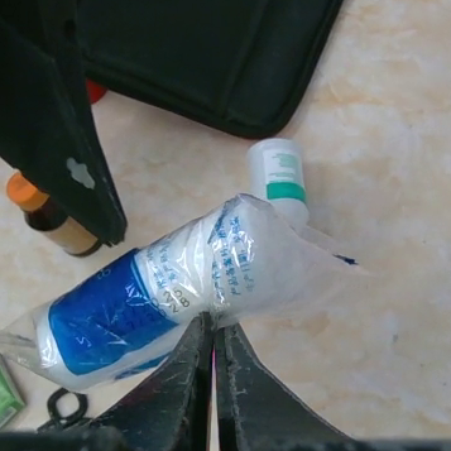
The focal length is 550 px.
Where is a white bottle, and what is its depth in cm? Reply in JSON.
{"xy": [277, 178], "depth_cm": 41.9}
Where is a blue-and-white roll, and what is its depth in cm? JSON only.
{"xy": [163, 288], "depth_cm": 14.5}
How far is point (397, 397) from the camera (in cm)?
38.2
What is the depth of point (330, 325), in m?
0.413
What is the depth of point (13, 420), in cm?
44.9
